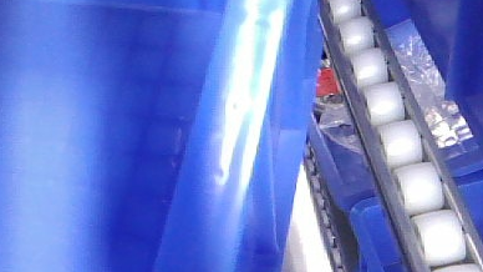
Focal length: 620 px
Actual length of the white roller track at (x=426, y=206), please. Answer in centimetres.
Answer: 3.2 centimetres.
